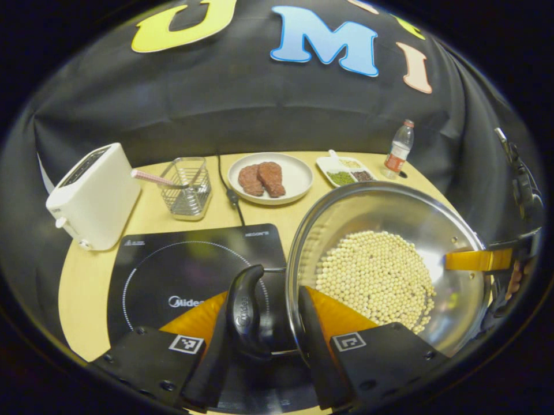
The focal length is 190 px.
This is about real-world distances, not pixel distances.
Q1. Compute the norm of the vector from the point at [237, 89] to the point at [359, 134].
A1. ~391 millimetres

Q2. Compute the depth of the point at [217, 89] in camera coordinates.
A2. ~344 millimetres

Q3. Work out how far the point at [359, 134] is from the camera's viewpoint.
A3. ~503 millimetres

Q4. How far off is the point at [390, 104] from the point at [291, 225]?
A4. ~510 millimetres

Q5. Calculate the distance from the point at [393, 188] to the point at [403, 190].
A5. ~18 millimetres

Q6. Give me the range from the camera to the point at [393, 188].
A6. ~202 millimetres

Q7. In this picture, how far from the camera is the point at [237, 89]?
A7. ~354 millimetres

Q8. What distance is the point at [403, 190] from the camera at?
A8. ~203 millimetres

